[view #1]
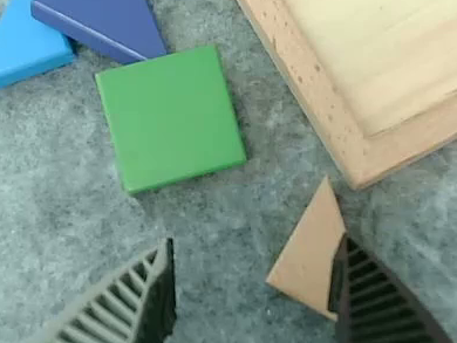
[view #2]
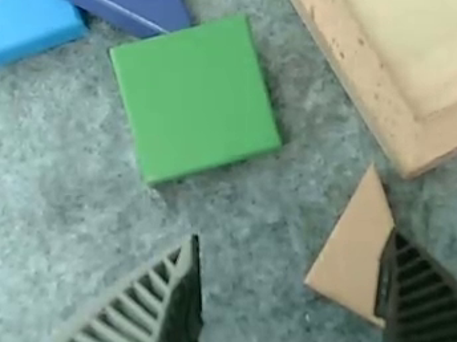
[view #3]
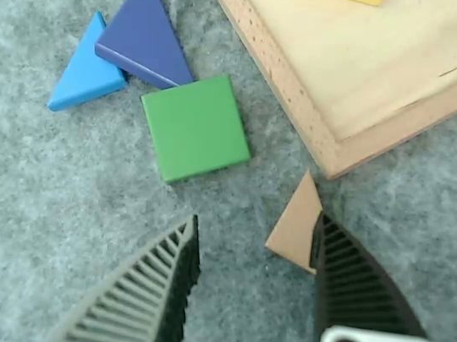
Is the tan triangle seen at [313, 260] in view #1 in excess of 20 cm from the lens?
No
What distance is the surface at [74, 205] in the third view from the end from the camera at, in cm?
14.4 cm
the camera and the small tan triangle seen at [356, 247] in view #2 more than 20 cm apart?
No
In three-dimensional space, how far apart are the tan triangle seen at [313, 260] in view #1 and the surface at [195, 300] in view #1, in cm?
3.3 cm
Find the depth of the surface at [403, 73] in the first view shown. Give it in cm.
14.7 cm
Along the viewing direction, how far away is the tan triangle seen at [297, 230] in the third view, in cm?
12.8 cm
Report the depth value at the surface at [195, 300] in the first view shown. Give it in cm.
13.9 cm
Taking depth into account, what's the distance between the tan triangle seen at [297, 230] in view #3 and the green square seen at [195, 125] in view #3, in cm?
4.9 cm
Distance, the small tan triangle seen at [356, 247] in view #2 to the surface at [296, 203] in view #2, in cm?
1.9 cm
